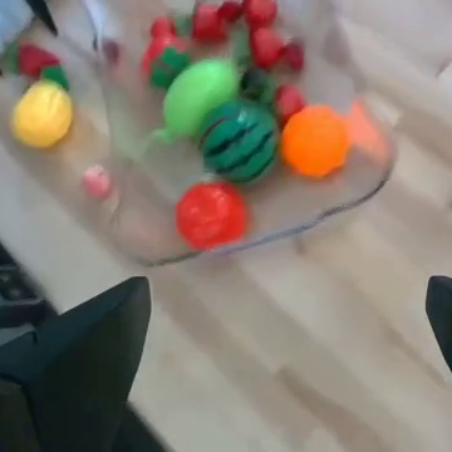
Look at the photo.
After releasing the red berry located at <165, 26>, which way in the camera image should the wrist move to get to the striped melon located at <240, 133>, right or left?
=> right
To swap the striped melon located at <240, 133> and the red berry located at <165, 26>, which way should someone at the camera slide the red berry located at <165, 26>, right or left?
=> right
